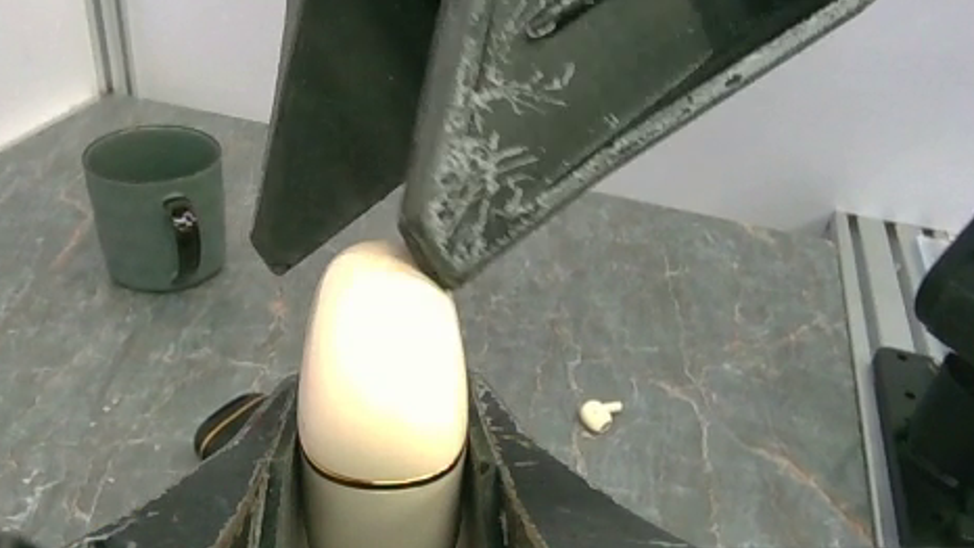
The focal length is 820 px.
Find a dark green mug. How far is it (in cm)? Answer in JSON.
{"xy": [147, 247], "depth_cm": 53.2}
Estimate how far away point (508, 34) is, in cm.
11.4
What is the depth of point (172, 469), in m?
0.43
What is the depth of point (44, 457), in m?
0.43
